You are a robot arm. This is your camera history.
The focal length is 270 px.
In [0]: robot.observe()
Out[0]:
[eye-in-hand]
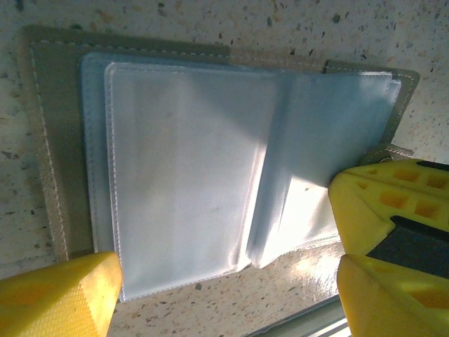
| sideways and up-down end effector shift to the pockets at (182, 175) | 0.016 m to the left, 0.026 m up |
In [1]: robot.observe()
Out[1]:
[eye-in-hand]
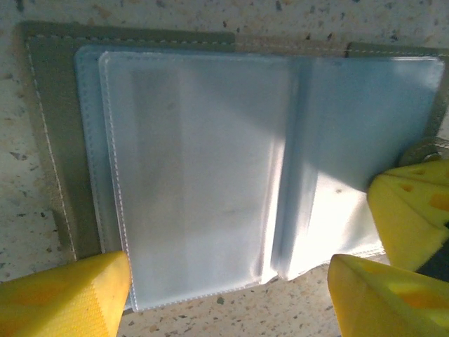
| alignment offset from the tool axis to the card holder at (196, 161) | 0.011 m to the left, 0.034 m up |
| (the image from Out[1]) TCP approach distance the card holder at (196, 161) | 0.013 m |
